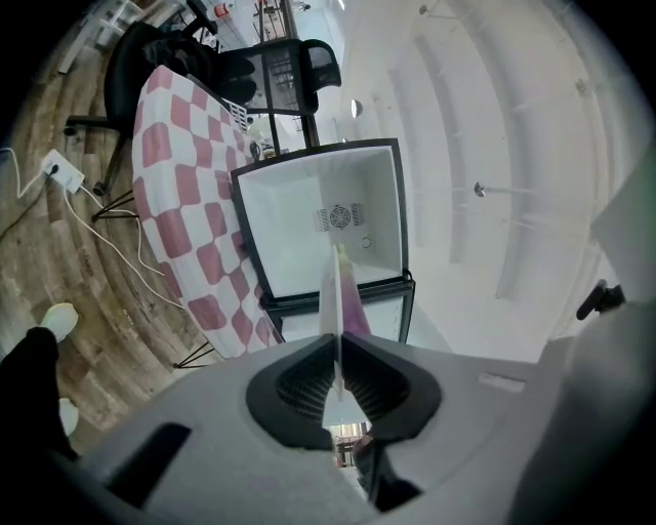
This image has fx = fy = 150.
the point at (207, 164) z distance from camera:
29.8 cm
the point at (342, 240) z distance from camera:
66.7 cm
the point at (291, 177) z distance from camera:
53.4 cm
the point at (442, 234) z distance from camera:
322.2 cm
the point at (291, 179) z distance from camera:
55.8 cm
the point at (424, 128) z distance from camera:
266.4 cm
